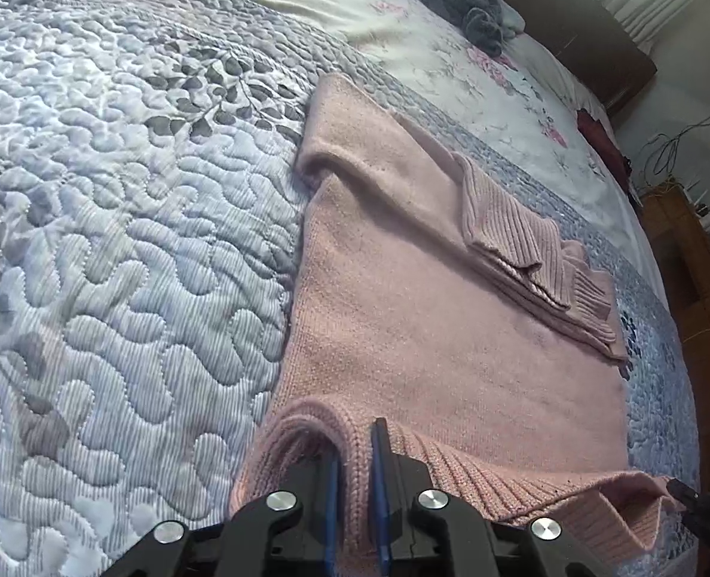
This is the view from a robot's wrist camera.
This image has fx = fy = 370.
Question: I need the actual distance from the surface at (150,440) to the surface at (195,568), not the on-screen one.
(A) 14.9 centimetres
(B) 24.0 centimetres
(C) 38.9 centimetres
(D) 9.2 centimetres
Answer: (D)

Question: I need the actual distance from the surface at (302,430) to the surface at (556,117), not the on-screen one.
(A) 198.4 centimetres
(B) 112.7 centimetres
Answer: (B)

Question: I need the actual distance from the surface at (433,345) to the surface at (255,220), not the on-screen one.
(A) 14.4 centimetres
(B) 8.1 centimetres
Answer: (A)

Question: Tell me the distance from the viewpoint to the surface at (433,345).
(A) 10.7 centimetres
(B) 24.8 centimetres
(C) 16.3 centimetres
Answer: (B)

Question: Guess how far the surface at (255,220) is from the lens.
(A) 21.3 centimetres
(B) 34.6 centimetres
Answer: (A)

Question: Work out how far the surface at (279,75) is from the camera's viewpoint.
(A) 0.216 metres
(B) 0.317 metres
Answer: (B)

